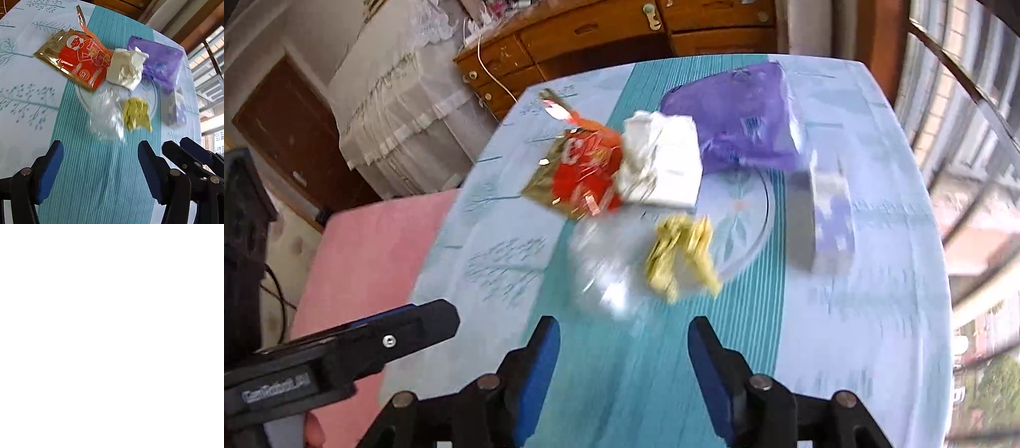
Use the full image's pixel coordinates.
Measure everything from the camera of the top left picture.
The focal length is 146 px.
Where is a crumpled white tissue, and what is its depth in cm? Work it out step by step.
Pixel: (128, 67)
Edges: (120, 86), (133, 49)
Size in pixels = √((133 − 120)² + (86 − 49)²) = 39 px
True size ≈ 7.0 cm
Depth = focal length × true size ÷ size in pixels = 146 × 7.0 ÷ 39 = 26.2 cm
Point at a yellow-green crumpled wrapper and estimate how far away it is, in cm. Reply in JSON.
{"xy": [136, 113], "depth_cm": 25.5}
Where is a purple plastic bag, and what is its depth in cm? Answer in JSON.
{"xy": [158, 60], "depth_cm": 30.9}
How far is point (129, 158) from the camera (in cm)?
26.0
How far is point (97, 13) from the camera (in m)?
0.392
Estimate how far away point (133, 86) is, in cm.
27.7
